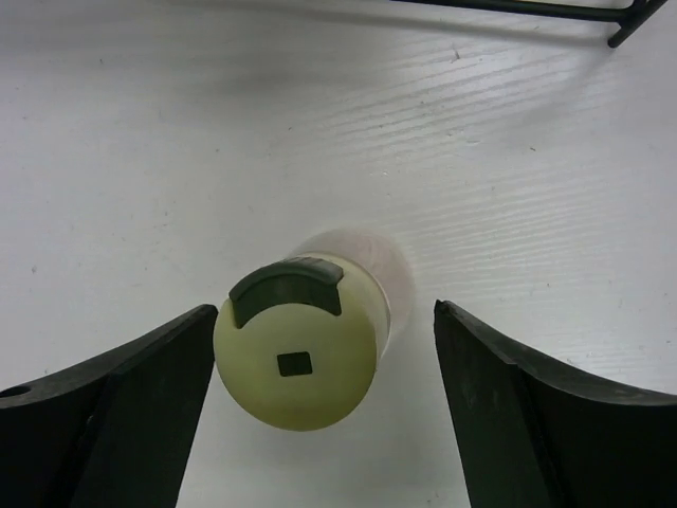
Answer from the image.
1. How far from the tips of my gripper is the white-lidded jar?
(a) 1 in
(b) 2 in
b
